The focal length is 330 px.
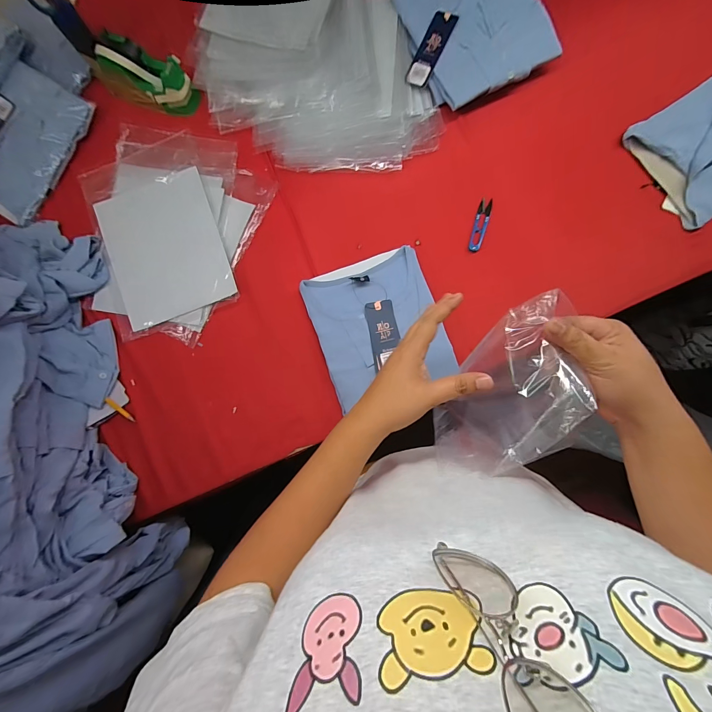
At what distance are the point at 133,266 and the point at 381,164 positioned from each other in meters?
0.49

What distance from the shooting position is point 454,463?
366 millimetres

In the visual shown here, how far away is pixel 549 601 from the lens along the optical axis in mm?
182

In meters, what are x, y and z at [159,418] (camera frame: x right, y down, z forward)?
(-0.344, 0.110, 0.572)

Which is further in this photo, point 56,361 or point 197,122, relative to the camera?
point 197,122

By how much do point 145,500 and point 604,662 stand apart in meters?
0.63

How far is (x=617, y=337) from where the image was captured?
0.31m

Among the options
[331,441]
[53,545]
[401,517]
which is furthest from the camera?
[53,545]

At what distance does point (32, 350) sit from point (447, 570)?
0.68m

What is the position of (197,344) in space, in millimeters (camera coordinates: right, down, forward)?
(-286, -22, 589)

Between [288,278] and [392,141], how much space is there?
0.991 ft

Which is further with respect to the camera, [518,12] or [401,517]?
[518,12]

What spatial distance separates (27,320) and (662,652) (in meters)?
0.80

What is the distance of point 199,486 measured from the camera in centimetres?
55.6

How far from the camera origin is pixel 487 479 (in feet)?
1.11

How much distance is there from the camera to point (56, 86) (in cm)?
60.5

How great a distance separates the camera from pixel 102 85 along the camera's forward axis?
2.082ft

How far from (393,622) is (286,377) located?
1.421 ft

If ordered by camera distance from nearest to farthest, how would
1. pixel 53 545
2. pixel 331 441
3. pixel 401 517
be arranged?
1. pixel 401 517
2. pixel 331 441
3. pixel 53 545

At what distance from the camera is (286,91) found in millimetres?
580

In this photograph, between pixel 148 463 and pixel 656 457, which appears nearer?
pixel 656 457

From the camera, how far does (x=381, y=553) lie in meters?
0.23

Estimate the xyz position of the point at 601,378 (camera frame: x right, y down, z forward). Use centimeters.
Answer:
(23.0, 2.1, 30.6)
